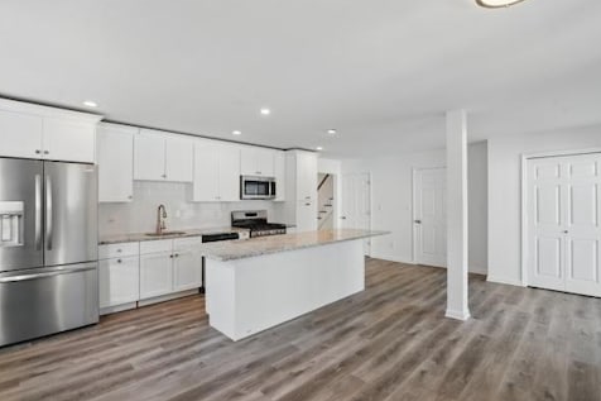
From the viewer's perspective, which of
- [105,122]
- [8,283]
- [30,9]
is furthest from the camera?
[105,122]

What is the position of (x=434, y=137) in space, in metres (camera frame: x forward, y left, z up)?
(5.07, -2.15, 1.00)

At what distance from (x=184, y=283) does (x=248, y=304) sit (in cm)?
166

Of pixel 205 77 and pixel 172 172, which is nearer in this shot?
pixel 205 77

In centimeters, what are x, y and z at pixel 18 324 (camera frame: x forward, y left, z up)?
(296, 265, -116)

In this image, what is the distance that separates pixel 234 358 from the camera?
2.71 m

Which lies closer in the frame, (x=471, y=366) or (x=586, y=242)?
(x=471, y=366)

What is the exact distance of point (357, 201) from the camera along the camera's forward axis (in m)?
7.74

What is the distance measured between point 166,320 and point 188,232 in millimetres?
1537

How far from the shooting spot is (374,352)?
9.26ft

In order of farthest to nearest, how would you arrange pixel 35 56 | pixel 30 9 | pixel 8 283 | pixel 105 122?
pixel 105 122, pixel 8 283, pixel 35 56, pixel 30 9

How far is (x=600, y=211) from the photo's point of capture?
432 centimetres

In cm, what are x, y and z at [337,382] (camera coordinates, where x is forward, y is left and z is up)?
(235, -28, -137)

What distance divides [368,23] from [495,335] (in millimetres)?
3128

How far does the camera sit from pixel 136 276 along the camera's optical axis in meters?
3.95

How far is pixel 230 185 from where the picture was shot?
5.37 metres

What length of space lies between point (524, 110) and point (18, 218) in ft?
17.7

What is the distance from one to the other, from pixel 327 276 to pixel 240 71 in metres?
2.66

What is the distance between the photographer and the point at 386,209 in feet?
23.6

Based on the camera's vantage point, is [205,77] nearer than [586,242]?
Yes

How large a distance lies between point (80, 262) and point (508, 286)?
581 centimetres

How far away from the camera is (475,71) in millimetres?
2509

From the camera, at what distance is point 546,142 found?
4703mm
